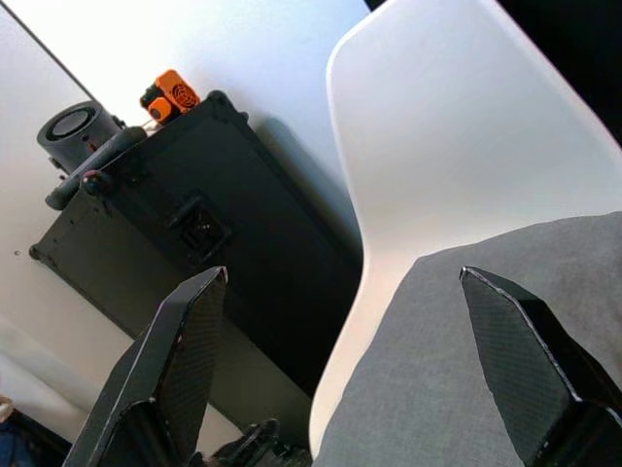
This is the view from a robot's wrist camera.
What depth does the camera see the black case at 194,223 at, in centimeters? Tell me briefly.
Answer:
Measured from the camera, the black case at 194,223 is 66.4 cm away.
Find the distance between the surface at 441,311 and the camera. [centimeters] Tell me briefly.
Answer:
The estimated depth of the surface at 441,311 from the camera is 41.7 cm.
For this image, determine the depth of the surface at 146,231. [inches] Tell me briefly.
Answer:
The surface at 146,231 sits 23.5 in from the camera.
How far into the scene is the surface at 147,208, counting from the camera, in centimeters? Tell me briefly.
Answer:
The depth of the surface at 147,208 is 60.9 cm.
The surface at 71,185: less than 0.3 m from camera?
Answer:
no
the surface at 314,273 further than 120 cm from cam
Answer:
no
